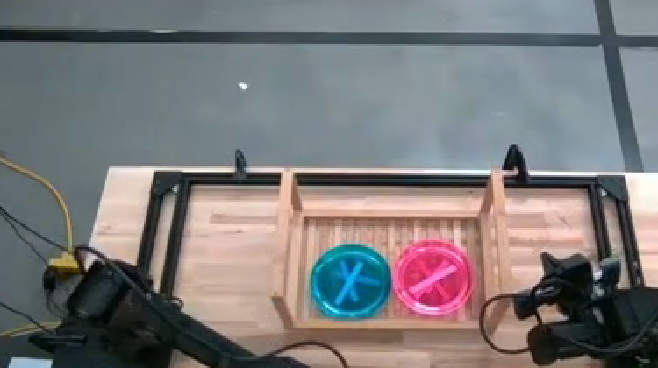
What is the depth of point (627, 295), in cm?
76.8
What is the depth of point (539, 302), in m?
0.903
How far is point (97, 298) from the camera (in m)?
0.666
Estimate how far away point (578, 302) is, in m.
0.859
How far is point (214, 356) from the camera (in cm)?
69.5
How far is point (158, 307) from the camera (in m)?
0.661
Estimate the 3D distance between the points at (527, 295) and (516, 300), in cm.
1.9
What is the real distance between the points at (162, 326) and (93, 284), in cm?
10.0
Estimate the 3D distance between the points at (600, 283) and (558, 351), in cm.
18.1
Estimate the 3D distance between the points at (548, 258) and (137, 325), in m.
0.649
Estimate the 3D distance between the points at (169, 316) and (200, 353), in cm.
6.0
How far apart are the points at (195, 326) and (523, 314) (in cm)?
50.9
